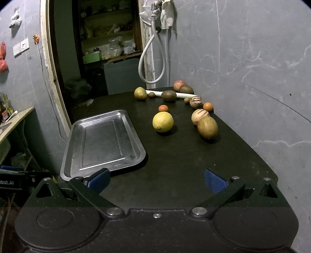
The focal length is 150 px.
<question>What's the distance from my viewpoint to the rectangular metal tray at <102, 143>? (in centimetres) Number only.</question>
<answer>38.6</answer>
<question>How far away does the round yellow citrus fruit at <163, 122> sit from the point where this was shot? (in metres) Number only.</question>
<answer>0.380</answer>
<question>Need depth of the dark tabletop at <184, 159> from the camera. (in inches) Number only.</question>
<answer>12.5</answer>
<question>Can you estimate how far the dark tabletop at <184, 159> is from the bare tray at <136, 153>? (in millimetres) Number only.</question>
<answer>113</answer>
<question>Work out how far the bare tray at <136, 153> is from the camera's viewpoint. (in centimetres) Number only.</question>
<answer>34.0</answer>
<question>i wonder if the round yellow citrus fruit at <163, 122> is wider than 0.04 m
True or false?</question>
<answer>True</answer>
